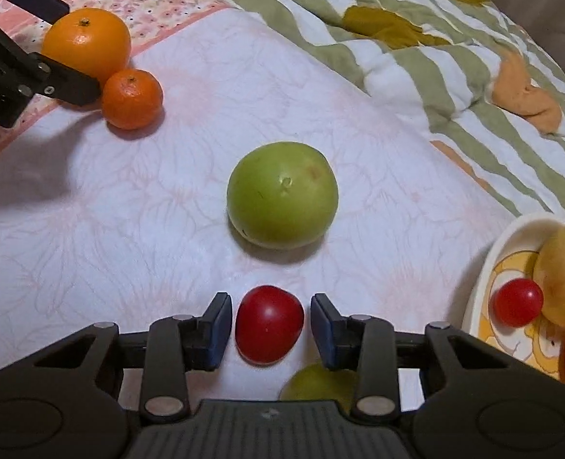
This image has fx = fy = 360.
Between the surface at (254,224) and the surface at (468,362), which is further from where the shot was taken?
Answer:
the surface at (254,224)
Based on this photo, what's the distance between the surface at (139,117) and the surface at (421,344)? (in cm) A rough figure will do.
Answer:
around 17 centimeters
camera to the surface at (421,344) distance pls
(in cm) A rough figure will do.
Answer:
around 9 centimeters
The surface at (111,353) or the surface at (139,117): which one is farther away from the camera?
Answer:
the surface at (139,117)
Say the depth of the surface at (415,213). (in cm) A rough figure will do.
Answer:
around 22 centimeters
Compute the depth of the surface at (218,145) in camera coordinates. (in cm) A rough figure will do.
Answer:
around 20 centimeters
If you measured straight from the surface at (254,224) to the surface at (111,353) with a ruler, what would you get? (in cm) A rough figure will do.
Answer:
around 9 centimeters
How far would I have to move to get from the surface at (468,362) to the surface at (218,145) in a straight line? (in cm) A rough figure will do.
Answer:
around 17 centimeters
